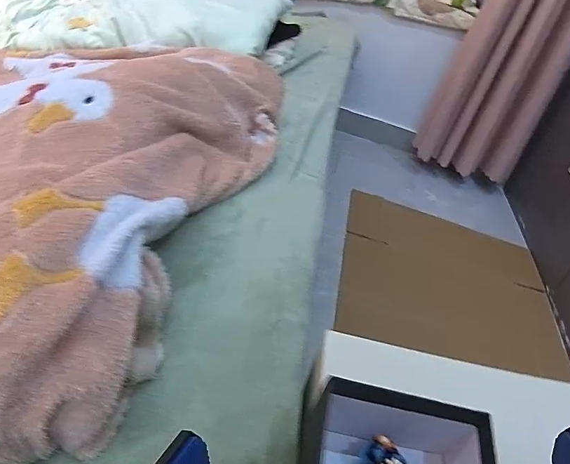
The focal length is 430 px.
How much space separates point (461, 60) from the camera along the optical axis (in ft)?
4.562

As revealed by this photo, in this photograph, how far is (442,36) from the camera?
148.6cm

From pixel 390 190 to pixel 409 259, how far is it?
1.209 ft

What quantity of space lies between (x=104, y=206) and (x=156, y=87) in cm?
19.1

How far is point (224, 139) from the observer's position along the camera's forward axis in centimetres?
48.2

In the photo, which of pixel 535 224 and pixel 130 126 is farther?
pixel 535 224

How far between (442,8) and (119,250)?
1594mm

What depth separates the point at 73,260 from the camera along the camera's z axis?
0.248 meters

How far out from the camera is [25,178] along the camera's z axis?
0.908ft

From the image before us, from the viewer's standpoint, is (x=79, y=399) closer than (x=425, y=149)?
Yes

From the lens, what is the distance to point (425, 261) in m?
1.201

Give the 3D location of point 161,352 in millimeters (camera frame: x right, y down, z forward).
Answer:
(-88, 78, 283)

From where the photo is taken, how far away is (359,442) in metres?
0.252

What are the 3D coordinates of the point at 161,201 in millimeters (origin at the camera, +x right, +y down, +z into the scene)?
(-97, -26, 328)

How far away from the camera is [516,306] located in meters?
1.123

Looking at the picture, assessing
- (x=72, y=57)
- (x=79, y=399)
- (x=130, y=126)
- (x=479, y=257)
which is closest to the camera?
(x=79, y=399)

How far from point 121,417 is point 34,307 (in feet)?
0.288

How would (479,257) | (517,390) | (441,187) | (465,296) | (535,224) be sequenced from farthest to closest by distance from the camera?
1. (441,187)
2. (535,224)
3. (479,257)
4. (465,296)
5. (517,390)

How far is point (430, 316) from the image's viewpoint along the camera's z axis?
102.0 centimetres

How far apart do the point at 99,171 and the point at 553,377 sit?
3.671 ft

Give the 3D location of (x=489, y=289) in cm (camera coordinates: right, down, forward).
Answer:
(59.5, 15.8, 115.7)

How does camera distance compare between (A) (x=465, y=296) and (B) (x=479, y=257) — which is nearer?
(A) (x=465, y=296)

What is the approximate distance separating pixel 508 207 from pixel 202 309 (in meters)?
1.652
